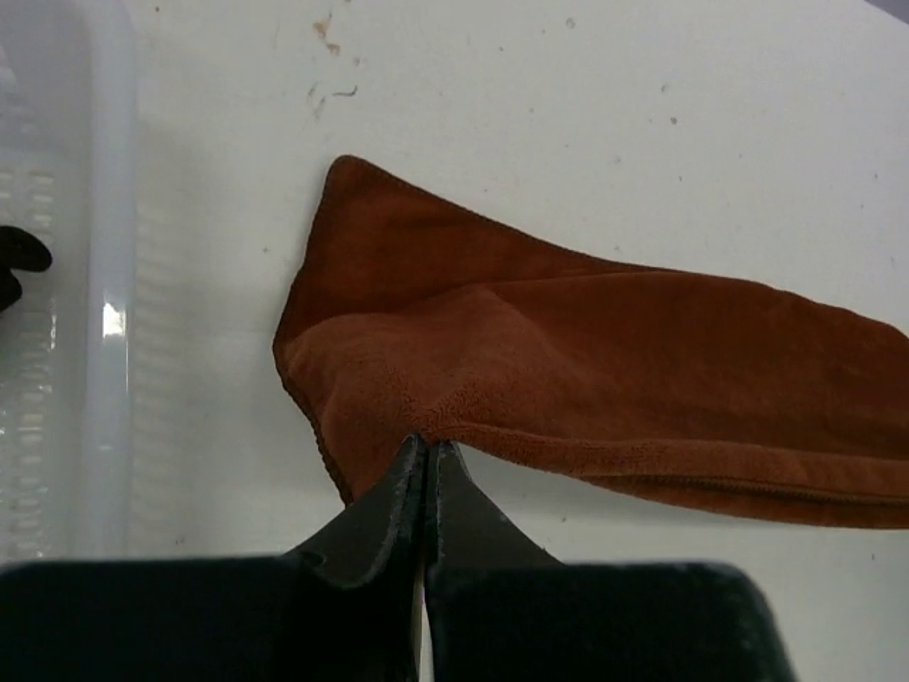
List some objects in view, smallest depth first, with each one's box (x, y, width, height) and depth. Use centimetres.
- black object: [0, 226, 53, 85], 23.1 cm
- white plastic basket: [0, 0, 136, 563], 27.4 cm

